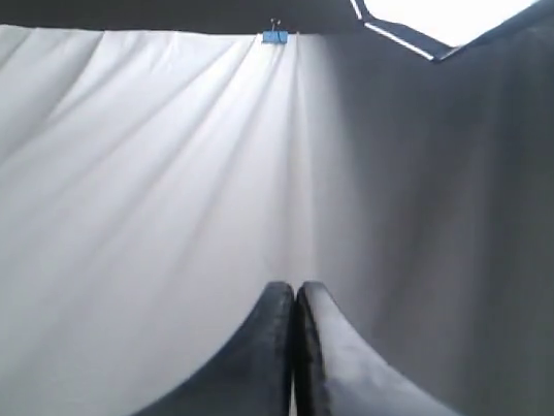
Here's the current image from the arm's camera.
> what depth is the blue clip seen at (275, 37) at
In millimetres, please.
The camera is 1025 millimetres from the blue clip seen at (275, 37).
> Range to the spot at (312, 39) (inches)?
Depth: 40.6 inches.
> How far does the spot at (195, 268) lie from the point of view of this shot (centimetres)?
I'd estimate 91.2 centimetres.
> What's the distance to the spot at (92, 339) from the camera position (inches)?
Looks like 34.8 inches.
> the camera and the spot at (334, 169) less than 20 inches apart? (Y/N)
N
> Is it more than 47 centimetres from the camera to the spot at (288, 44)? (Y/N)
Y
